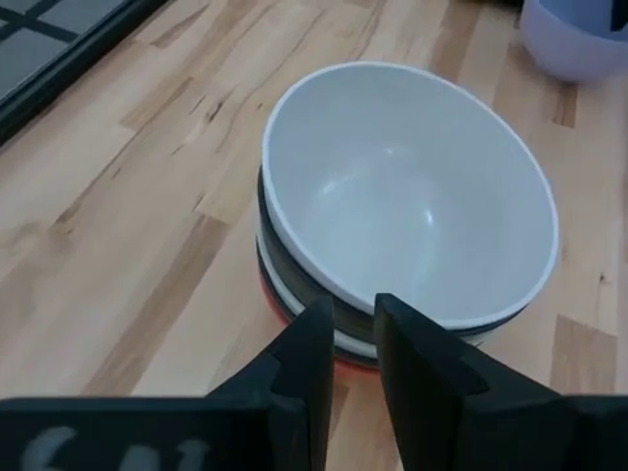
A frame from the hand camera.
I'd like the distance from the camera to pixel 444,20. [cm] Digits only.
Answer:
53.9
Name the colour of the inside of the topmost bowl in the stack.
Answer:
White
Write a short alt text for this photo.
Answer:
A gripper is poised in front of a stack of bowls on a wooden surface.
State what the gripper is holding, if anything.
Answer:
Nothing; its jaws look empty
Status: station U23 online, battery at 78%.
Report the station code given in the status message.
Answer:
The station code is U23.
